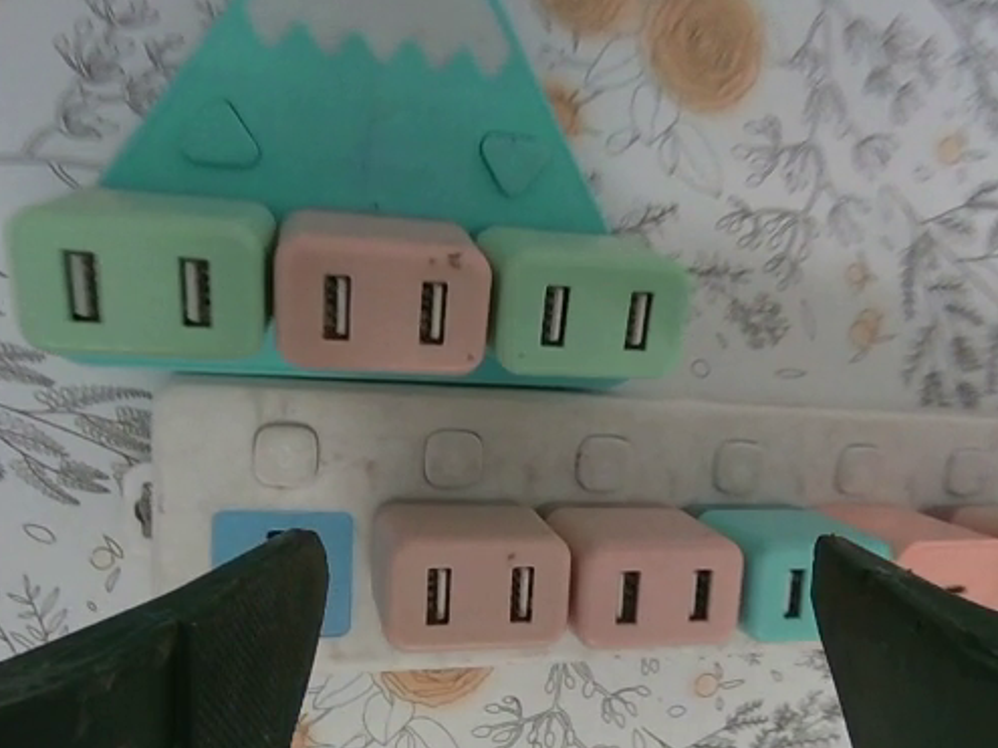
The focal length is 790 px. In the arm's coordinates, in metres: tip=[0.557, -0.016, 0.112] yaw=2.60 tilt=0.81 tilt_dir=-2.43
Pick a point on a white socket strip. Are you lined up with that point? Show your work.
White socket strip: at (607, 458)
Spot straight below the gripper: (521, 515)
Gap right in the picture ≈ 0.033 m
Gap up in the picture ≈ 0.008 m
Picture right, in the arm's axes = (cos(yaw), sin(yaw)) = (cos(2.60), sin(2.60)) = (-0.857, 0.516)
Picture up, in the arm's axes = (-sin(yaw), cos(yaw)) = (-0.516, -0.857)
Move = gap right × picture right + gap up × picture up = 0.033 × (-0.857, 0.516) + 0.008 × (-0.516, -0.857) = (-0.032, 0.010) m
Goal = tip + move = (0.557, -0.016) + (-0.032, 0.010) = (0.525, -0.006) m
Distance to move = √((-0.032)² + 0.010²) = 0.034 m
Lined up (within 0.02 m)? 0.034 ≥ 0.02, so no
